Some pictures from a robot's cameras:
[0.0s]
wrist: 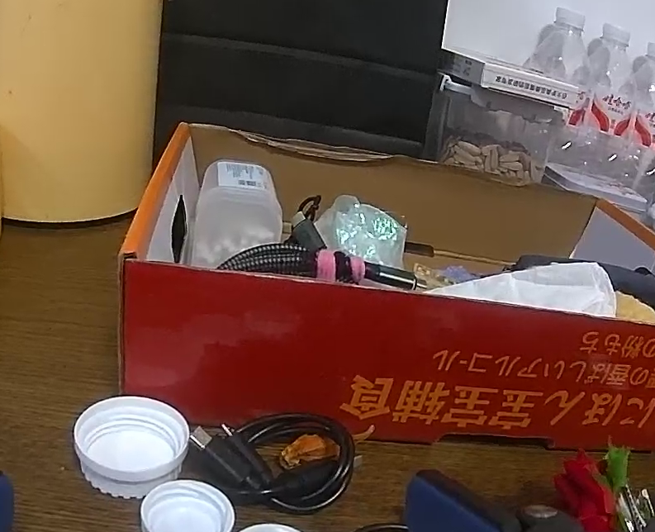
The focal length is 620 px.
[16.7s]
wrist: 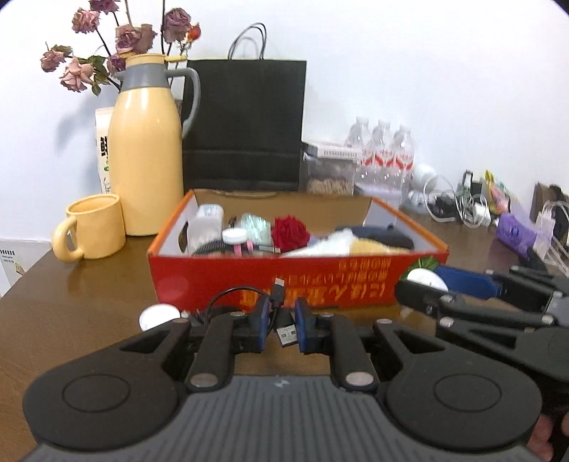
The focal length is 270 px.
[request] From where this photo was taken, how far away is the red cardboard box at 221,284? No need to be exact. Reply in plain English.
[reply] The depth is 24 cm.
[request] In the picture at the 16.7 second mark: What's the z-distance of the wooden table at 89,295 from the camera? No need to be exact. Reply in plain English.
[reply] Approximately 26 cm.
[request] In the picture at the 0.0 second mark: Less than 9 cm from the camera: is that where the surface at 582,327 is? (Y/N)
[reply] N
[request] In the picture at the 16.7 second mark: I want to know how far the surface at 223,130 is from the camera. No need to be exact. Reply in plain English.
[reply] 50 cm from the camera.
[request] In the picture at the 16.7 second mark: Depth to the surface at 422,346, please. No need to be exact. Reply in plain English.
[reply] Around 8 cm.
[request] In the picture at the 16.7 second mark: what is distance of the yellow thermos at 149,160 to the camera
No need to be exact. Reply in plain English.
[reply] Looks like 37 cm.
